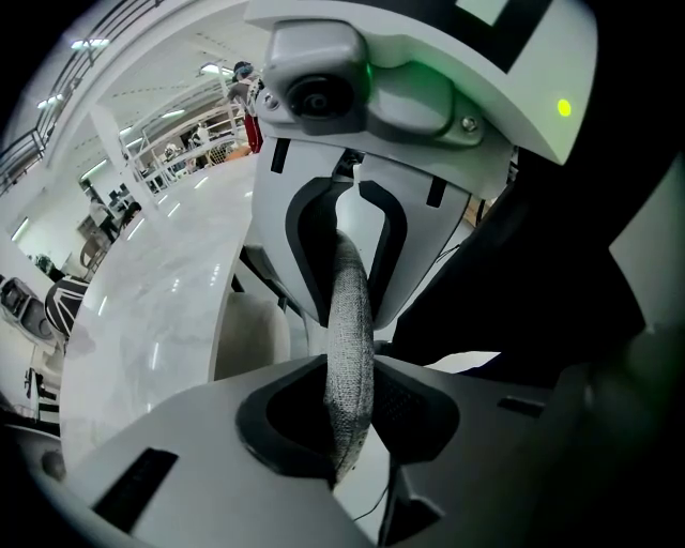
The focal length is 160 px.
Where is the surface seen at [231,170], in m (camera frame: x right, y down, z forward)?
(-0.381, -0.364, 0.436)

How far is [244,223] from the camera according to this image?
0.245 m

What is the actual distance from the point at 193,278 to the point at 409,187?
28.4cm

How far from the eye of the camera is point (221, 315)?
0.520ft

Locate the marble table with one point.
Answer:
(162,288)

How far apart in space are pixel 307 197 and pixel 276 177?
0.113ft

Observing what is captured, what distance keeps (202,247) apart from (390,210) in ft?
0.932

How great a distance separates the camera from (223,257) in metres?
0.201

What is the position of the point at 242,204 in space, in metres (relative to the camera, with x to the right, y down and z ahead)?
(-0.202, -0.144, 0.282)

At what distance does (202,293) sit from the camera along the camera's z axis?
16.8 centimetres

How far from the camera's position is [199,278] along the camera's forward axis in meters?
0.181

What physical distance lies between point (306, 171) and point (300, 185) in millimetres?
13

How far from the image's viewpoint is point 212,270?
0.189 m

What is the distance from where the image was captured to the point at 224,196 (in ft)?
1.039

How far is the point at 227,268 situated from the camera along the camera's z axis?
0.190 m
